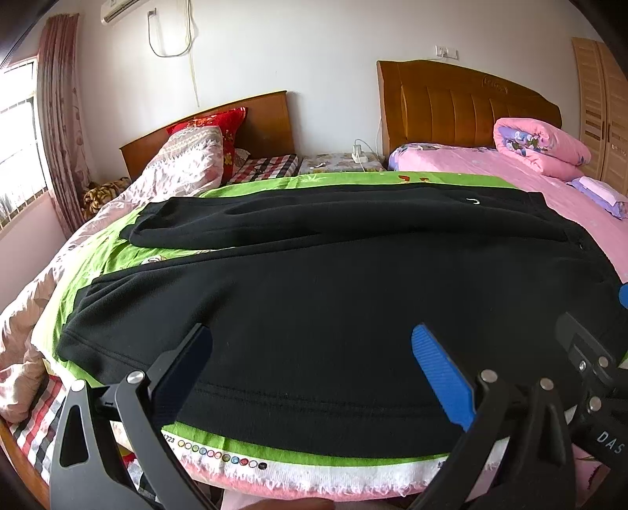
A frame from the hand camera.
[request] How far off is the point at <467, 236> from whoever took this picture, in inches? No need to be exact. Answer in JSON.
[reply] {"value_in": 11}
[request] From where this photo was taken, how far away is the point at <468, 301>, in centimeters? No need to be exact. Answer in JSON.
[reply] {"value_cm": 20}
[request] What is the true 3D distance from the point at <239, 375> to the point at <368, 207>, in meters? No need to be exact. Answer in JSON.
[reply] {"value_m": 0.24}
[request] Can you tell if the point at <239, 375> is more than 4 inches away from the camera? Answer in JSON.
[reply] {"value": true}
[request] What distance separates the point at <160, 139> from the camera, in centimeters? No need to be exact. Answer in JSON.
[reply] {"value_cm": 144}
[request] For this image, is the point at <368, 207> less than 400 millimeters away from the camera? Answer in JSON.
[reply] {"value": true}
